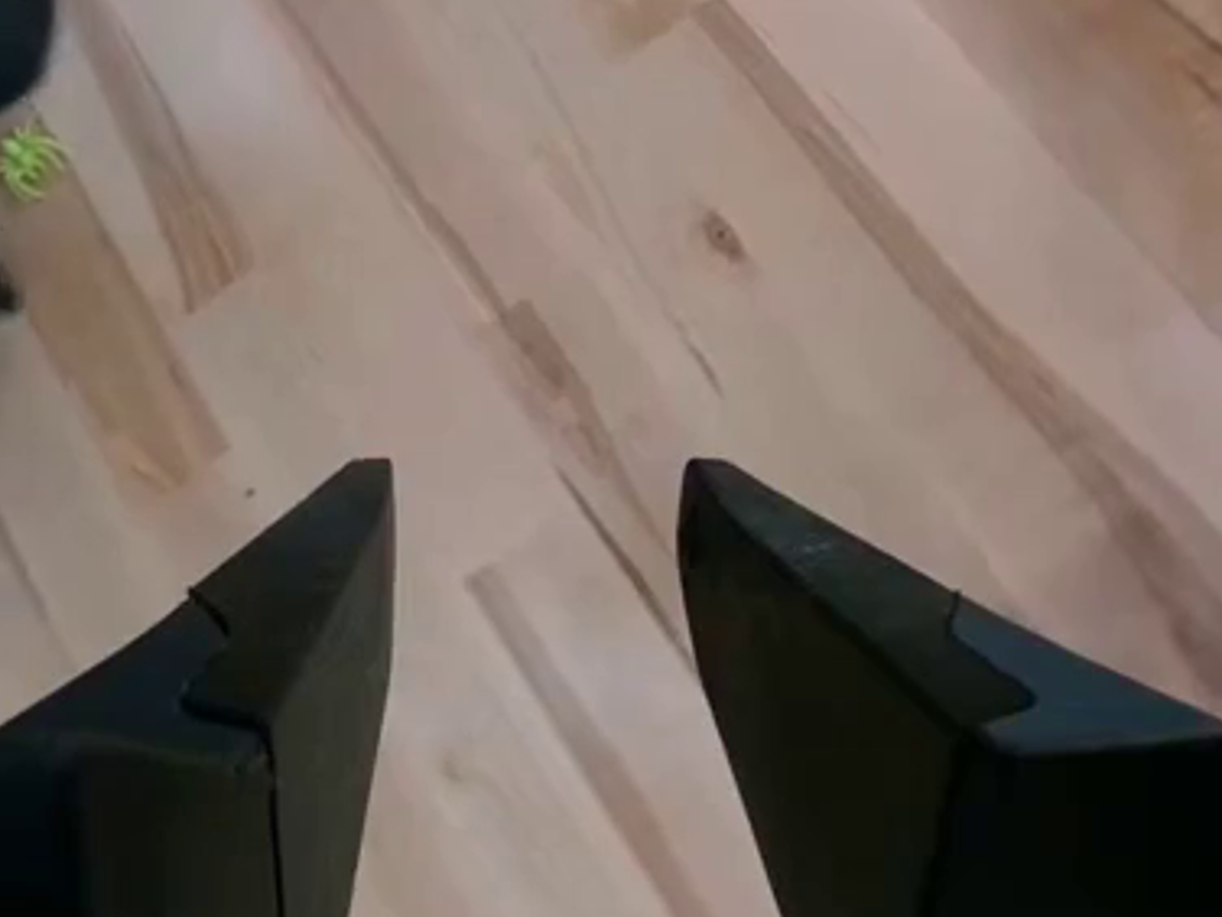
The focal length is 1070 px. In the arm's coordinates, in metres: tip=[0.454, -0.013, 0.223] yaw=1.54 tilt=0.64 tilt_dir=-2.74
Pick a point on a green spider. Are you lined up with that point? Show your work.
Green spider: pixel (30, 164)
Spot straight below the gripper: (719, 562)
Error right in the image ≈ -0.242 m
Error up in the image ≈ 0.145 m
Image right, in the arm's axes = (cos(yaw), sin(yaw)) = (cos(1.54), sin(1.54)) = (0.031, 1.000)
Image up, in the arm's axes = (-sin(yaw), cos(yaw)) = (-1.000, 0.031)
Move = error right × image right + error up × image up = -0.242 × (0.031, 1.000) + 0.145 × (-1.000, 0.031) = (-0.153, -0.238) m
Goal = tip + move = (0.454, -0.013) + (-0.153, -0.238) = (0.301, -0.251) m
Length of the move = √((-0.153)² + (-0.238)²) = 0.283 m
Lined up (within 0.02 m)? 0.283 ≥ 0.02, so no
